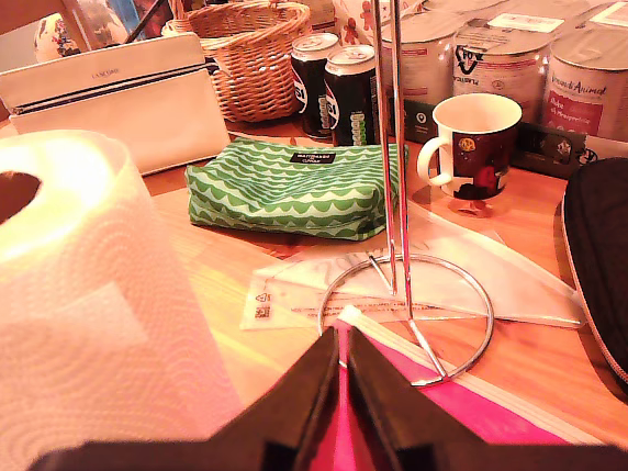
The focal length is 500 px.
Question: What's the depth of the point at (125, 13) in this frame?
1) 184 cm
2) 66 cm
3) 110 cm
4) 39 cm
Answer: 3

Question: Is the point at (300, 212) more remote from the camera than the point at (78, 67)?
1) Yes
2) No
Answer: 2

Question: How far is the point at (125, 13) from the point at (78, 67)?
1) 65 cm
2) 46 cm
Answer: 1

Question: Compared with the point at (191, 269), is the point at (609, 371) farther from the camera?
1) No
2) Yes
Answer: 1

